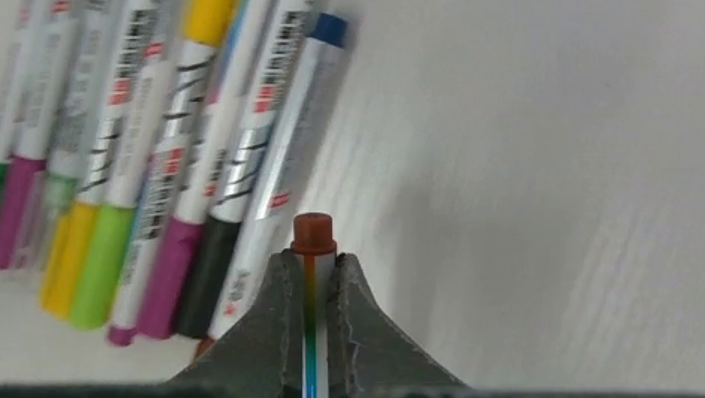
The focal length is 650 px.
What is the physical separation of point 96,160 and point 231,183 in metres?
0.047

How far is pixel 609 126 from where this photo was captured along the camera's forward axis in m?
0.168

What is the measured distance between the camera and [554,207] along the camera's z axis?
0.174m

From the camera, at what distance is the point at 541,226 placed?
6.92 inches

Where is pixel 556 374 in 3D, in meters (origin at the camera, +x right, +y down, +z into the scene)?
(0.056, 0.048, 0.180)

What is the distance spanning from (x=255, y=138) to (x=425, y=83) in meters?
0.050

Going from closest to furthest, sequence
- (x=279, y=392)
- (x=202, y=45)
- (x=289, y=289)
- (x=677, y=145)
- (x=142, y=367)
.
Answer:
(x=279, y=392) < (x=289, y=289) < (x=677, y=145) < (x=202, y=45) < (x=142, y=367)

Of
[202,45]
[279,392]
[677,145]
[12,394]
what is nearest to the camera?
[12,394]

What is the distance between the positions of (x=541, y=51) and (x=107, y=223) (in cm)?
13.6

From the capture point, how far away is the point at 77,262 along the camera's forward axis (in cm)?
20.4

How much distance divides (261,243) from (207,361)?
10.3cm

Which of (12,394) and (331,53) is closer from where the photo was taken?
(12,394)

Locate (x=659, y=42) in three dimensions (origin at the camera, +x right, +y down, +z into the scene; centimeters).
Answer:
(7.6, -3.9, 16.3)

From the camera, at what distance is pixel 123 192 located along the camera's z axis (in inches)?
7.69

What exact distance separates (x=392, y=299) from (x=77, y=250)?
102 mm

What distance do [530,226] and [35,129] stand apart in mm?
155

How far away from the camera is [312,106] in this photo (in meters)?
0.180

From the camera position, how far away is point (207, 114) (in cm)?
18.8

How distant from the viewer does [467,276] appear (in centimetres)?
18.2

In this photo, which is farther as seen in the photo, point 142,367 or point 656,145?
point 142,367

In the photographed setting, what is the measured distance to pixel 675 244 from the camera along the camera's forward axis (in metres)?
0.168

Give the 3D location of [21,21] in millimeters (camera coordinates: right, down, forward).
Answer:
(-105, -56, 199)
